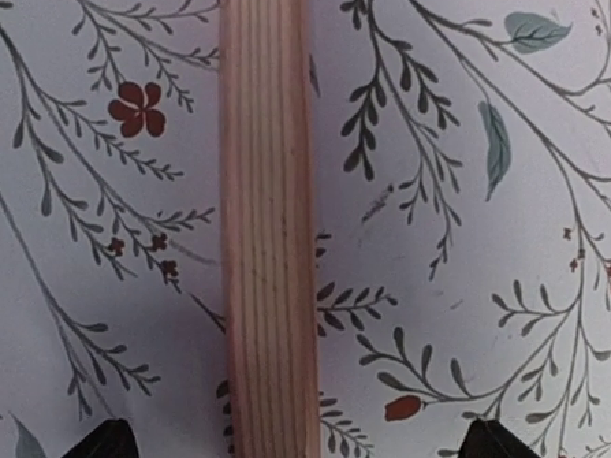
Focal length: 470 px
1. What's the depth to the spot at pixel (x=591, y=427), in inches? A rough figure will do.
5 inches
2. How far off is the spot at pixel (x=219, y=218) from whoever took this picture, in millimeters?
107 millimeters
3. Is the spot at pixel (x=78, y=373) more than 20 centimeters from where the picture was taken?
no
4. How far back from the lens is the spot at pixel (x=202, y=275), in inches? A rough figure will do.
4 inches
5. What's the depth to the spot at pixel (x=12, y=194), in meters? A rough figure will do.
0.09 meters
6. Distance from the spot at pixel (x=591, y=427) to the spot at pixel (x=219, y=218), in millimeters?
150 millimeters
